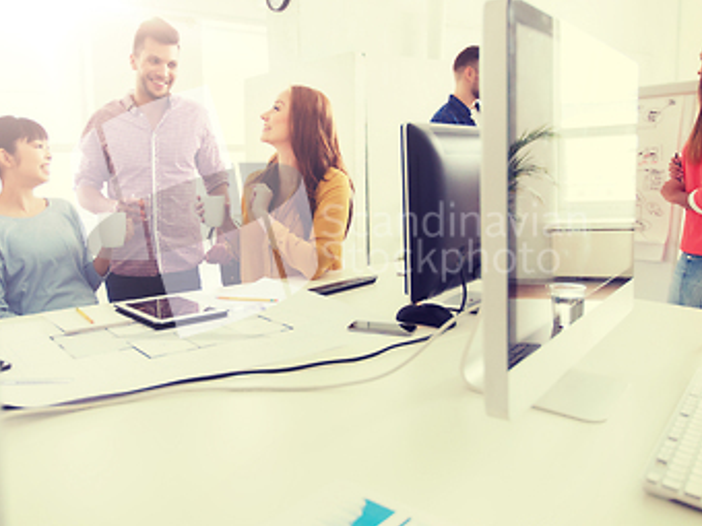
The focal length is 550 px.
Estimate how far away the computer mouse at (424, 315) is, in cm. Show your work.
Opposite edges: (398, 310), (452, 317)
Physical size ≈ 11.3 cm
Apparent size = √((452 − 398)² + (317 − 310)²) = 54 px
Distance from the camera = focal length × physical size / apparent size = 550 × 11.3 / 54 = 115.1 cm
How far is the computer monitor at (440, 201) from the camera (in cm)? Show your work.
Opposite edges: (441, 124), (440, 295)
Physical size ≈ 32.5 cm
Apparent size = √((441 − 440)² + (295 − 124)²) = 171 px
Distance from the camera = focal length × physical size / apparent size = 550 × 32.5 / 171 = 104.5 cm
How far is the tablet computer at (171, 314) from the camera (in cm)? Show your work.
Opposite edges: (115, 305), (227, 313)
Physical size ≈ 24.0 cm
Apparent size = √((227 − 115)² + (313 − 305)²) = 112 px
Distance from the camera = focal length × physical size / apparent size = 550 × 24.0 / 112 = 117.9 cm
